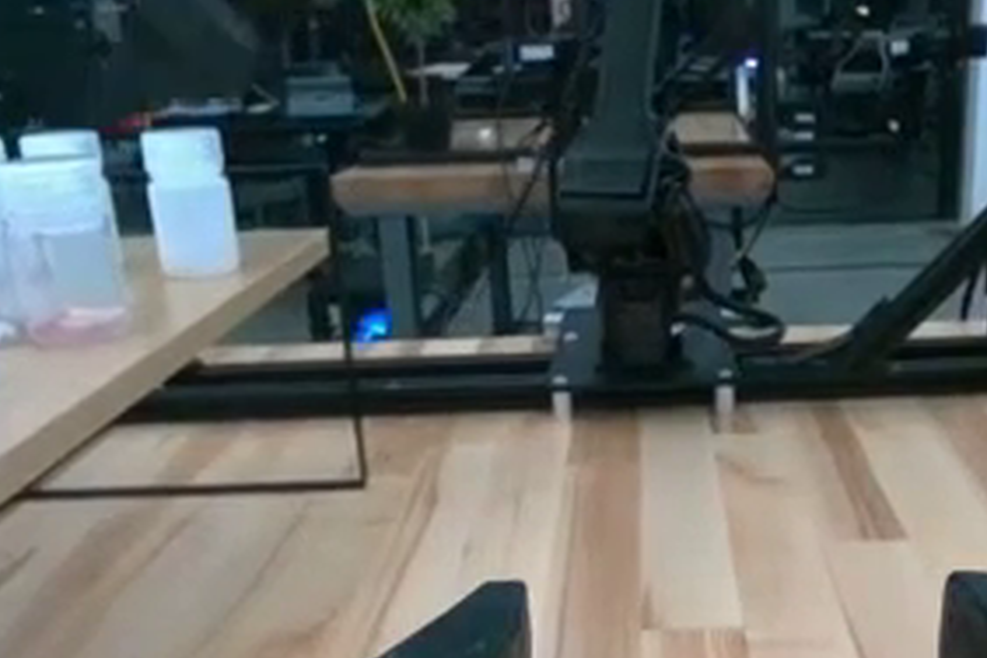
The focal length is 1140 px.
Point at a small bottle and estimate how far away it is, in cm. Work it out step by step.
Position in the image: (68, 260)
Endpoints: (13, 258), (117, 243)
Apparent size = sqrt((117 - 13)^2 + (258 - 243)^2) = 105 px
Actual size: about 3.4 cm
Distance = focal length * actual size / apparent size = 1140 * 3.4 / 105 = 36.9 cm
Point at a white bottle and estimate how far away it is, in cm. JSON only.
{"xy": [190, 239], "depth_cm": 50.5}
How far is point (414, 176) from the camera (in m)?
1.82
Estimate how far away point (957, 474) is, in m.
0.63
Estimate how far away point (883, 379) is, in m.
0.76
